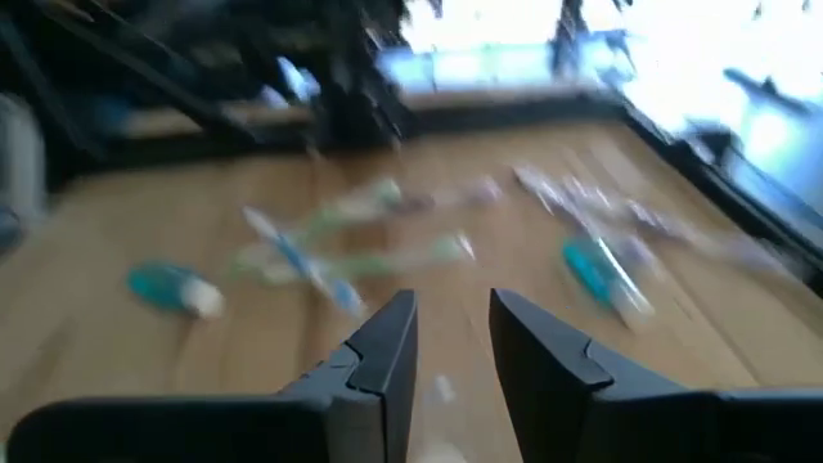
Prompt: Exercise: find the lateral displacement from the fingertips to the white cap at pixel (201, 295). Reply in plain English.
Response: The lateral offset of the white cap at pixel (201, 295) from the gripper fingertips is 18.8 centimeters left.

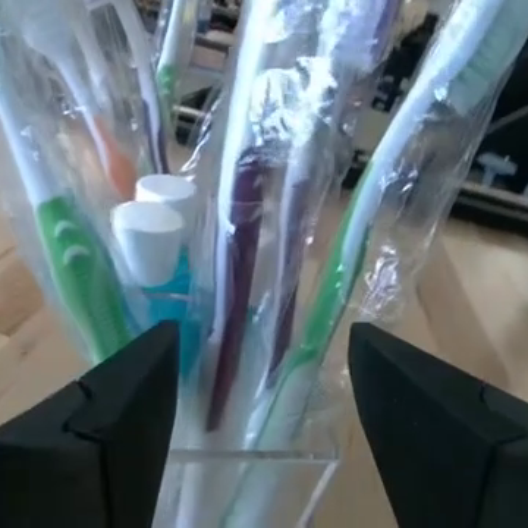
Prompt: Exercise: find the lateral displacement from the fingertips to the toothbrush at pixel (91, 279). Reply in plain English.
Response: The lateral offset of the toothbrush at pixel (91, 279) from the gripper fingertips is 4.3 centimeters left.

